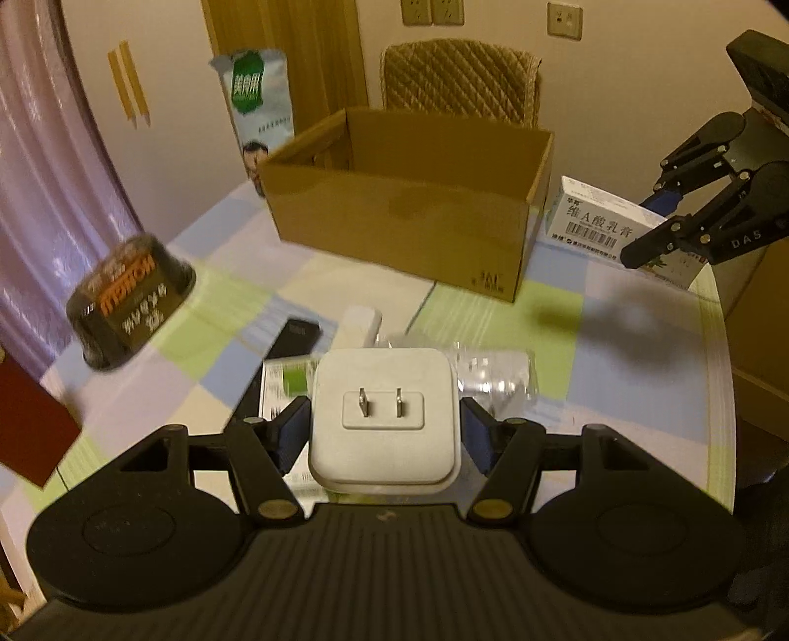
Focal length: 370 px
<question>I'd like to know which is nearer the camera: the white plug adapter at <384, 408> or the cardboard box at <431, 196>. Use a full sentence.</question>
<answer>In this photo, of the white plug adapter at <384, 408> and the cardboard box at <431, 196>, the one closer to the camera is the white plug adapter.</answer>
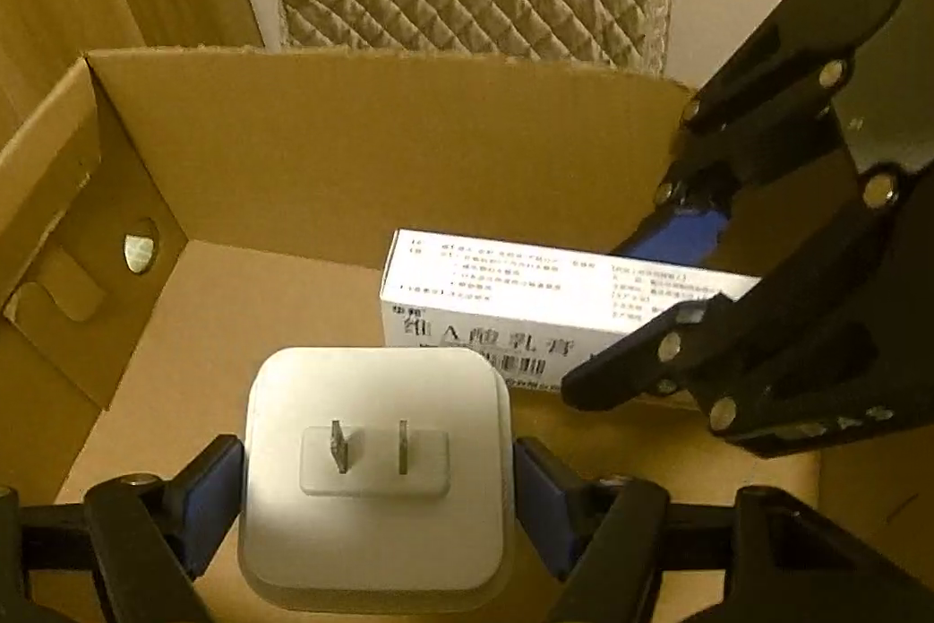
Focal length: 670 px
<question>I'd like to know which is nearer the camera: the white plug adapter or the cardboard box at <44, 367>. Use a full sentence.</question>
<answer>In this photo, of the white plug adapter and the cardboard box at <44, 367>, the one closer to the camera is the white plug adapter.</answer>
